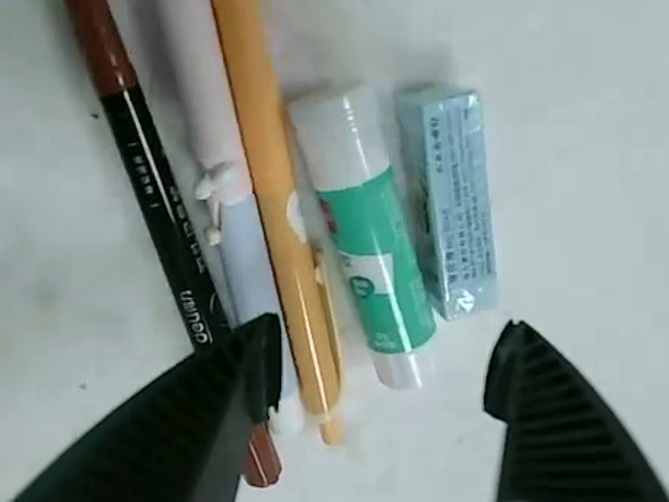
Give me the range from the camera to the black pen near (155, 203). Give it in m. around 0.16 m
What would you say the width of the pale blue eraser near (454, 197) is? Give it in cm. around 2 cm
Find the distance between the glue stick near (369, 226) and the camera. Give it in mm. around 167 mm
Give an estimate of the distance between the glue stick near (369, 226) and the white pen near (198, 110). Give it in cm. around 5 cm
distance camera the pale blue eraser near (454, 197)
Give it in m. around 0.17 m
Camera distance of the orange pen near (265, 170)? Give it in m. around 0.16 m
